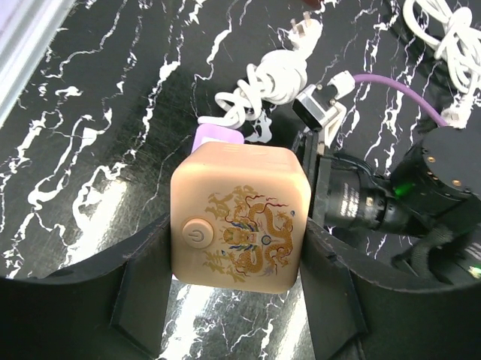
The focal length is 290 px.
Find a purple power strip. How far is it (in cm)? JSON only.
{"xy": [216, 135], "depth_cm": 28.3}
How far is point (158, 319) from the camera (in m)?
0.111
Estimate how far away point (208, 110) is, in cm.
33.2
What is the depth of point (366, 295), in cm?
6.9
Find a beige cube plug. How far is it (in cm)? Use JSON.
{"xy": [241, 196], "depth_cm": 11.5}
